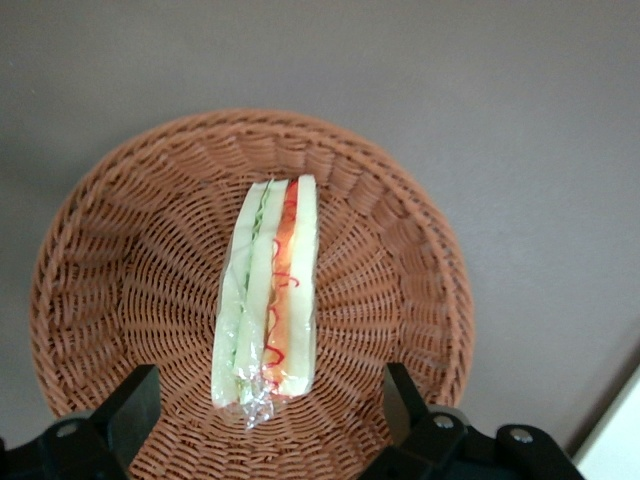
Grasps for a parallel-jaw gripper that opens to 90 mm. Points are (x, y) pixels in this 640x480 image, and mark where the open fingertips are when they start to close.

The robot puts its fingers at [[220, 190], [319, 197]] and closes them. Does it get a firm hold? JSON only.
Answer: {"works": false, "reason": "off_balance"}

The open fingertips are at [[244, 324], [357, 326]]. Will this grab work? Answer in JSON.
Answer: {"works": false, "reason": "finger_hits_object"}

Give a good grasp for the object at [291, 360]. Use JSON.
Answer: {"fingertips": [[201, 294], [332, 297]]}

